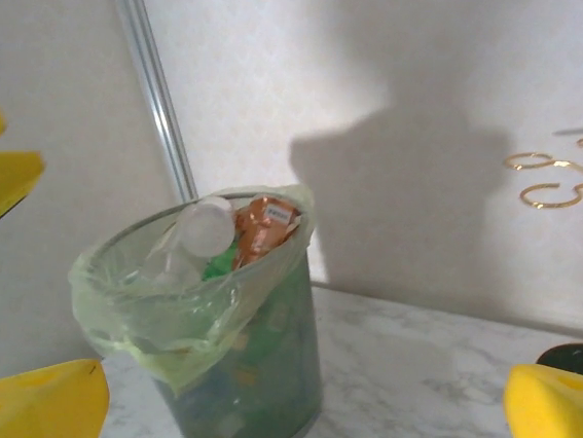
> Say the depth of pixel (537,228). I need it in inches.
The camera's distance to pixel (537,228) comes out to 23 inches.
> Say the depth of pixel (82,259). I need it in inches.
The camera's distance to pixel (82,259) comes out to 18 inches.
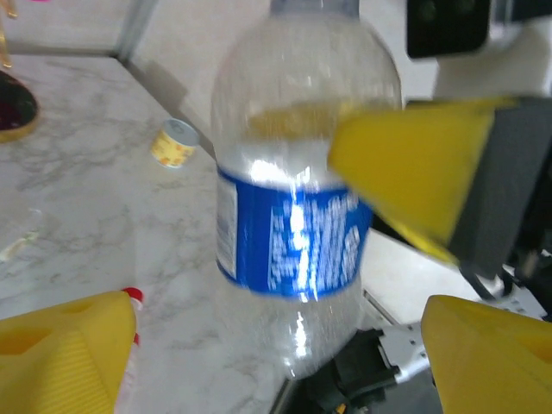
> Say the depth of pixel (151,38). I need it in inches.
The camera's distance to pixel (151,38) comes out to 31 inches.
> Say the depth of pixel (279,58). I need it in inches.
The camera's distance to pixel (279,58) comes out to 4 inches.
